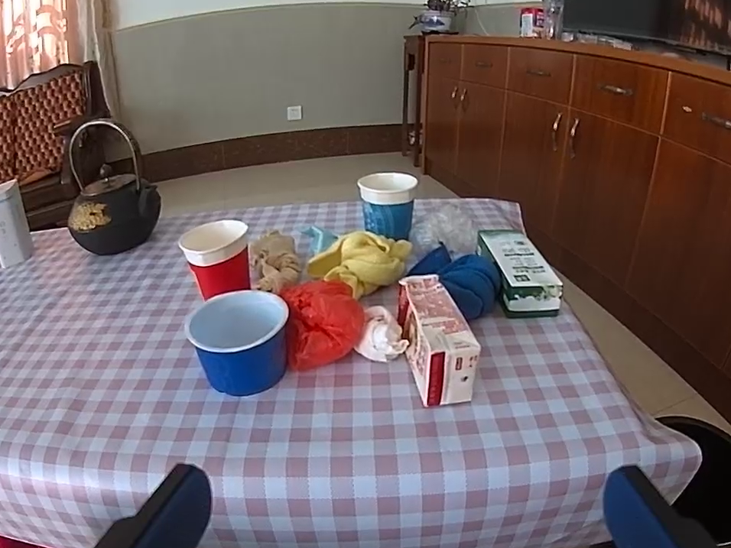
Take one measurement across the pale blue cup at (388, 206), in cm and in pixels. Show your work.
Actual size ≈ 5.8 cm
Edge pixels: (362, 206), (413, 206)
Size in pixels = 413 − 362 = 51 px
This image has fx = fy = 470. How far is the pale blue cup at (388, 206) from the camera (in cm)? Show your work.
Distance = focal length × actual size / size in pixels = 470 × 5.8 / 51 = 53.5 cm
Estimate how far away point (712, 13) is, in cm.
88.7
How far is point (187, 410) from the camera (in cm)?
33.3
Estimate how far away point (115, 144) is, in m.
2.228
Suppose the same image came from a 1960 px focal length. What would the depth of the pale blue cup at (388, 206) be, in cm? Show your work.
Distance = focal length × actual size / size in pixels = 1960 × 5.8 / 51 = 222.9 cm
